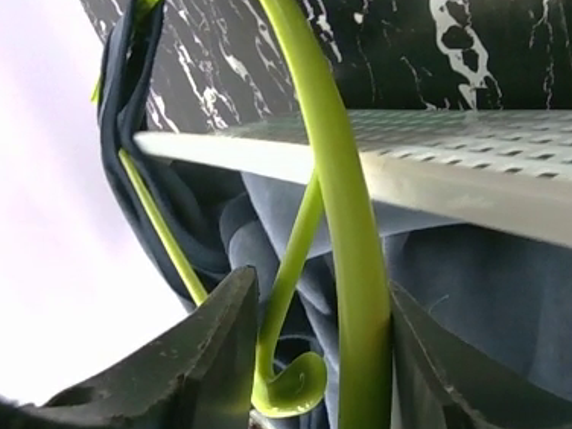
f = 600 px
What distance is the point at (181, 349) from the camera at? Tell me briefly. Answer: Measured from the camera, the point at (181, 349) is 97 millimetres away.
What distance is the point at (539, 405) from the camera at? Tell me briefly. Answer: Measured from the camera, the point at (539, 405) is 70 millimetres away.
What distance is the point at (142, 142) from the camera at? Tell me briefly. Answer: Measured from the camera, the point at (142, 142) is 316 millimetres away.
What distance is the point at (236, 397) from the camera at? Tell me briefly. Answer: Measured from the camera, the point at (236, 397) is 104 millimetres away.
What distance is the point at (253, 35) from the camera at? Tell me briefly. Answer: Measured from the camera, the point at (253, 35) is 387 millimetres away.
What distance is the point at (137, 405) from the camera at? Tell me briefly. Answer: Measured from the camera, the point at (137, 405) is 74 millimetres away.
